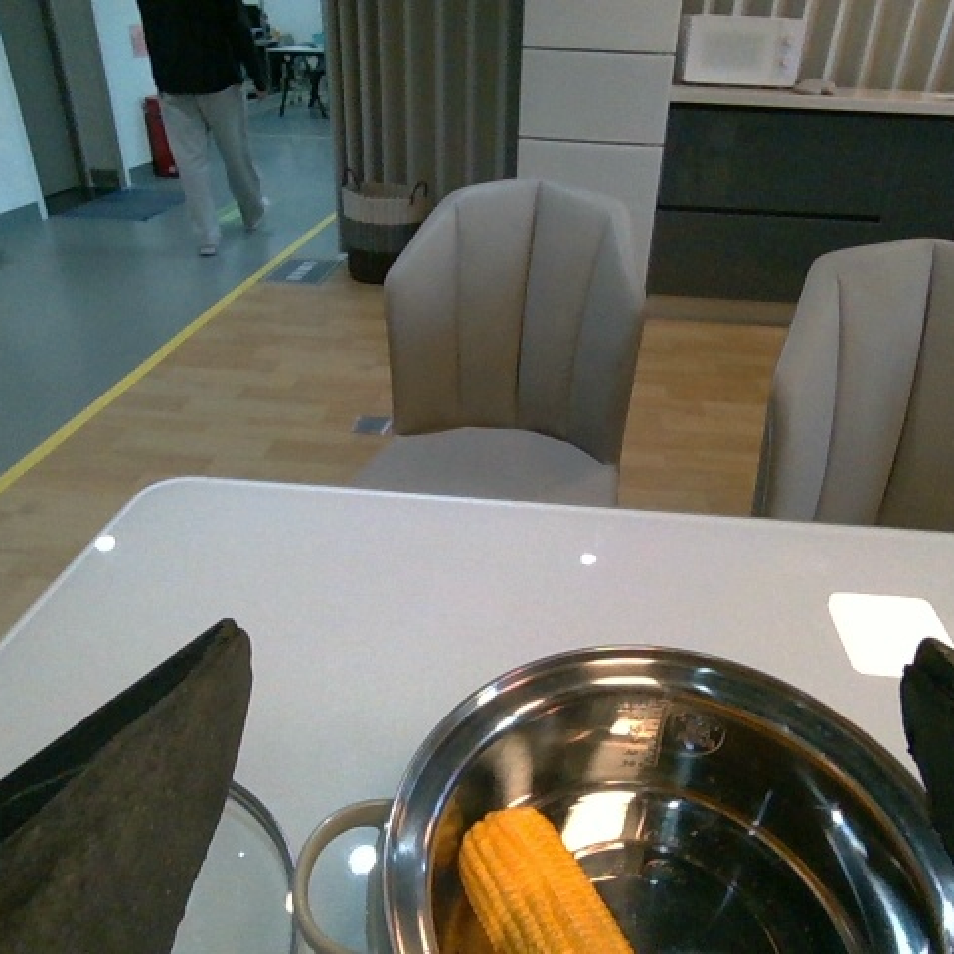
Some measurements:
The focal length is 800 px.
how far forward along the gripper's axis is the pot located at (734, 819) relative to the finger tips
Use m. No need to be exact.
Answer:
About 0.19 m.
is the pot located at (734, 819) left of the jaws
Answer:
No.
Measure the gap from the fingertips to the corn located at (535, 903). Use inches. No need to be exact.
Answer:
Roughly 11 in.
